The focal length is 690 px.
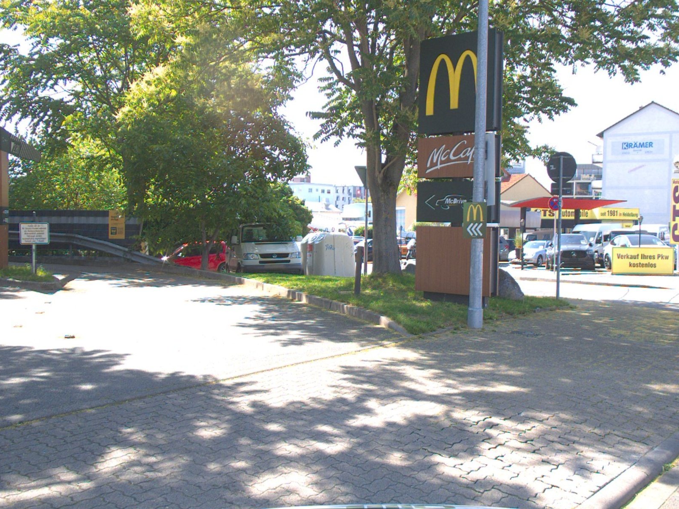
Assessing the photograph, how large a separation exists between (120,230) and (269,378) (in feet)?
53.9

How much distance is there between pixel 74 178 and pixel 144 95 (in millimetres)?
14232

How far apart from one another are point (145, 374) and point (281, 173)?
15.2 m

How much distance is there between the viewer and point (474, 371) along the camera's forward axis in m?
7.02

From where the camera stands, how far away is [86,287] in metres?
14.9

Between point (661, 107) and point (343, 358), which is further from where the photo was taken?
point (661, 107)

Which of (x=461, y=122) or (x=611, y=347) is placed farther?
(x=461, y=122)

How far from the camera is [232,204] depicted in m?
19.1

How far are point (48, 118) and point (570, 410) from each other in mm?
21155

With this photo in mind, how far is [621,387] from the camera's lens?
6.61 metres

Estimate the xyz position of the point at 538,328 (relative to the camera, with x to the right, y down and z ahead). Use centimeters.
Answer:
(289, 103, 986)

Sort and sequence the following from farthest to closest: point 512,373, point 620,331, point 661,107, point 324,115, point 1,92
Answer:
point 661,107, point 1,92, point 324,115, point 620,331, point 512,373

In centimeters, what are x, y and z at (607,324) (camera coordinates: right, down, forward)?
(420, 105, 1061)

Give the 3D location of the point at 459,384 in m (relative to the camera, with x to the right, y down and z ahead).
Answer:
(1.12, 1.16, 6.38)

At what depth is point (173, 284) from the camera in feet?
51.2

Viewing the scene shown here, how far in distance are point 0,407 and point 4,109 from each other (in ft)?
64.8

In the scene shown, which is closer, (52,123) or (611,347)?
(611,347)

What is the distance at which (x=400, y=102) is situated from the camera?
498 inches

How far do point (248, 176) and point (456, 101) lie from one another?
478 inches

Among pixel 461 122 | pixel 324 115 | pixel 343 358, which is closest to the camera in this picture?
pixel 343 358

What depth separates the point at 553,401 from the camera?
5.88 meters

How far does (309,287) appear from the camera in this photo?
43.7 feet

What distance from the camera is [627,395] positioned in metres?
6.28
